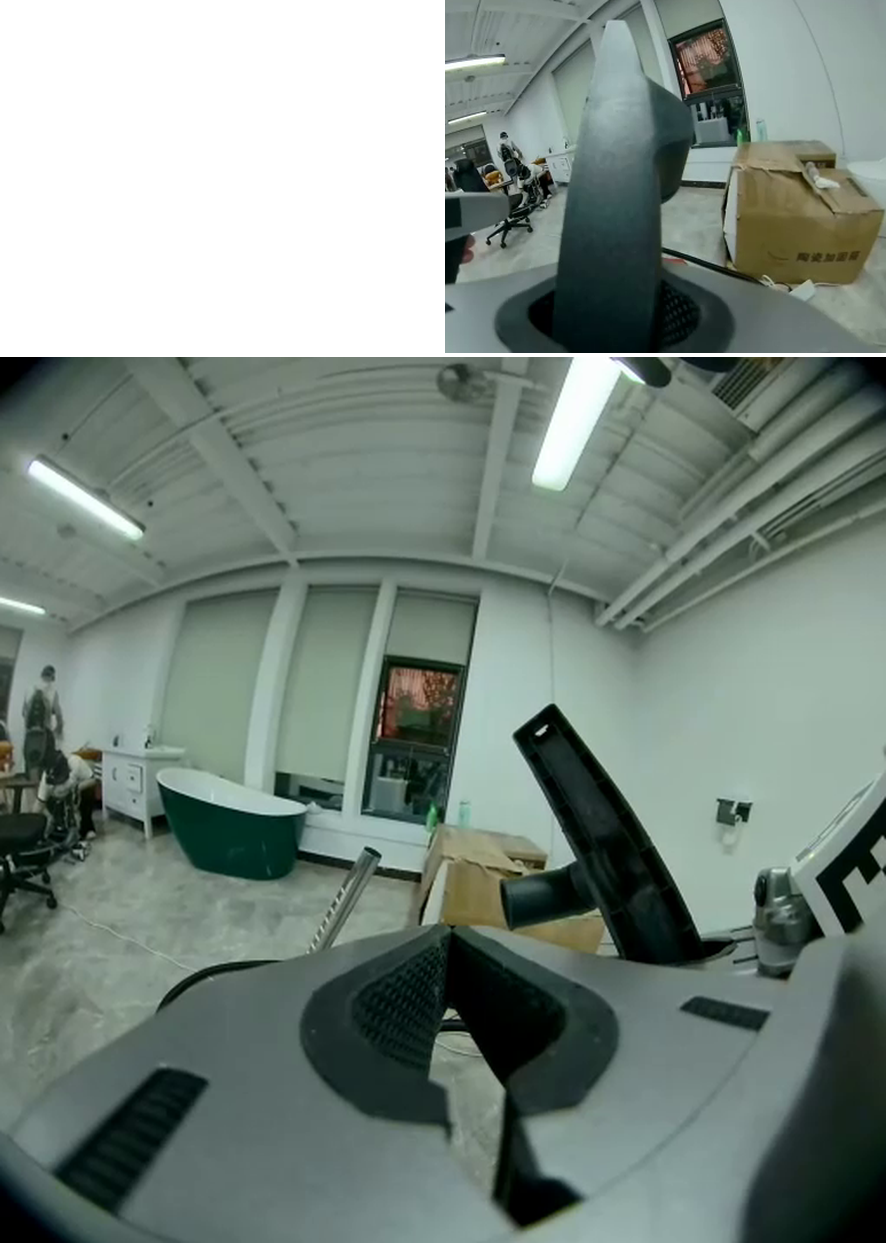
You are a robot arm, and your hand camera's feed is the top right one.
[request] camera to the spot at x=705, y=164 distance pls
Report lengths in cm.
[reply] Looks like 208.7 centimeters.
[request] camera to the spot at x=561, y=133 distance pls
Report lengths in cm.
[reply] Looks like 309.8 centimeters.
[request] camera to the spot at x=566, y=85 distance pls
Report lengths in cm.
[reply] Looks like 276.8 centimeters.
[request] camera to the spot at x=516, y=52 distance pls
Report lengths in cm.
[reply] Looks like 190.3 centimeters.
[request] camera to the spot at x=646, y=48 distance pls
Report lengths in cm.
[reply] Looks like 195.6 centimeters.
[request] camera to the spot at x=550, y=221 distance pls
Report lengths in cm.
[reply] Looks like 185.4 centimeters.
